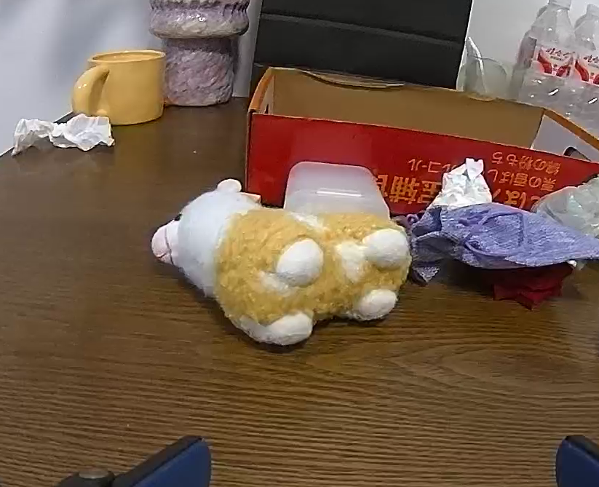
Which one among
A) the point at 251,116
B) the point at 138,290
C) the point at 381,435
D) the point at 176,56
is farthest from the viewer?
the point at 176,56

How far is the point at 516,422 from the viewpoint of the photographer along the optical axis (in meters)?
0.227

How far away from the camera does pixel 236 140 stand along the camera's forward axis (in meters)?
0.575

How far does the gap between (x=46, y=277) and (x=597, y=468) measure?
307 millimetres

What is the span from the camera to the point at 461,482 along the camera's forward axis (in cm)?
19.5

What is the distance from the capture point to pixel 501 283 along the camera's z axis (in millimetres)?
323

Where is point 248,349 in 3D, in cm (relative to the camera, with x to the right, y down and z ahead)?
(-2.6, 5.1, 26.3)

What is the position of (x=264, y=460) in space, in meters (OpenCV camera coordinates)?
(-0.015, 0.084, 0.202)

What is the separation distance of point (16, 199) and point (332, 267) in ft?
0.993

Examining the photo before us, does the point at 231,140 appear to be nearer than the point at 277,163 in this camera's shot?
No

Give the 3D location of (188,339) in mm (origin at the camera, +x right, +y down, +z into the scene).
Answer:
(-56, 47, 267)

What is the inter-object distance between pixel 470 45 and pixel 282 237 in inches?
24.67

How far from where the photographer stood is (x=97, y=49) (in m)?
0.778

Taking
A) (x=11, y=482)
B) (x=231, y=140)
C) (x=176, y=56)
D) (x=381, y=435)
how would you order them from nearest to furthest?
1. (x=11, y=482)
2. (x=381, y=435)
3. (x=231, y=140)
4. (x=176, y=56)

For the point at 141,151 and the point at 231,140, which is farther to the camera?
the point at 231,140

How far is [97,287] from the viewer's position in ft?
0.995

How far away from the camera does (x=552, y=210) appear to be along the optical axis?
1.236 ft

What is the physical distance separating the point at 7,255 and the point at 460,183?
325 mm

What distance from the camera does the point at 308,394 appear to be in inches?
9.37

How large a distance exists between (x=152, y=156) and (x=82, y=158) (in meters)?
0.071

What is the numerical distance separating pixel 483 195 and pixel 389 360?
0.590 ft

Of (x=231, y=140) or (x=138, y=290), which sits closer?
(x=138, y=290)

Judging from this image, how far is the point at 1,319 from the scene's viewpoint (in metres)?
0.270
